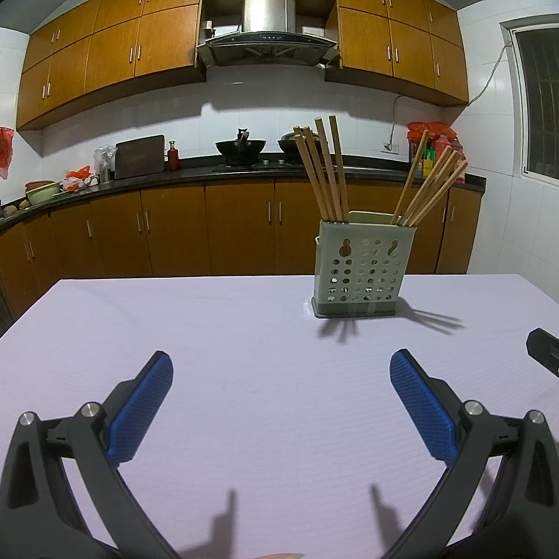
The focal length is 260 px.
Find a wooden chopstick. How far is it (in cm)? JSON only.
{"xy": [344, 206], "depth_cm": 30.4}
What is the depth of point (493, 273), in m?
1.488
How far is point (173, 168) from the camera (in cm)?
169.9
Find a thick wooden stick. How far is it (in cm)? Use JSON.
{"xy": [301, 144], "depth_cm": 24.5}
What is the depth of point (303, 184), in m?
1.395
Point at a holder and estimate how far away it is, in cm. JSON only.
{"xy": [360, 262], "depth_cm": 35.1}
